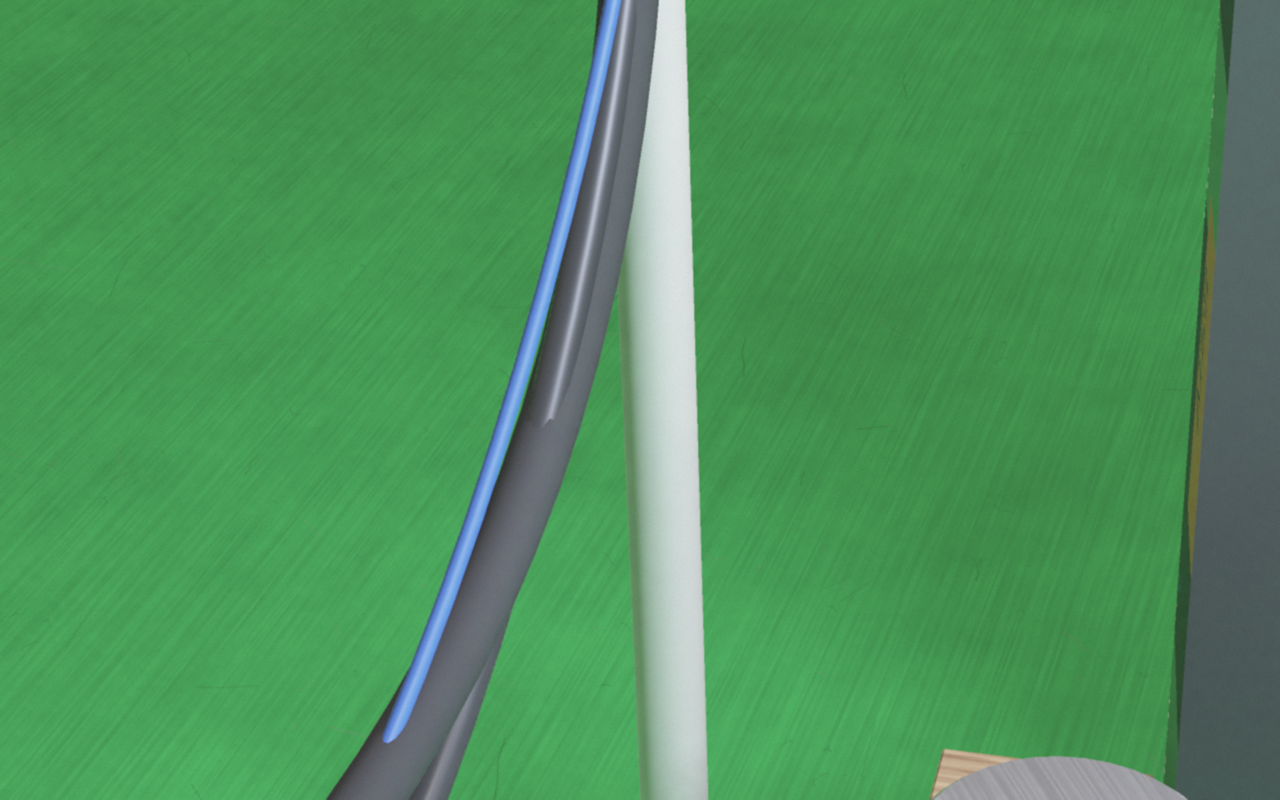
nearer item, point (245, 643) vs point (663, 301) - point (663, 301)
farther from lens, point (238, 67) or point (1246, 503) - point (238, 67)
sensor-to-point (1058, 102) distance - 1.234 m
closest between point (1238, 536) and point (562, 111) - point (1238, 536)
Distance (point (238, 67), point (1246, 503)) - 0.736 m
